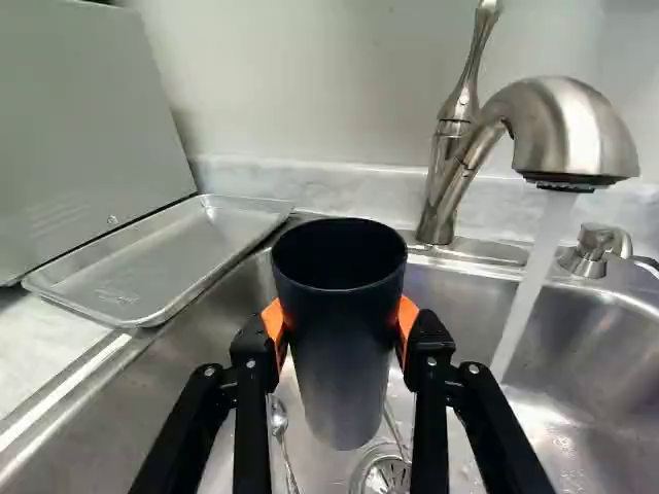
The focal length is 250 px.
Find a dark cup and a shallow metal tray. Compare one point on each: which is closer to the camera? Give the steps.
Dark cup: at (337, 268), depth ≈ 16.9 cm
Shallow metal tray: at (131, 278), depth ≈ 32.4 cm
Comparison: 16.9 < 32.4
Closer to the camera: dark cup
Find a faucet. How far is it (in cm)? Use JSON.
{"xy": [575, 146], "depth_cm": 11.1}
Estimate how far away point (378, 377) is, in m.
0.141
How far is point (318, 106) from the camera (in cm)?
41.9
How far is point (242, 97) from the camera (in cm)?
44.8
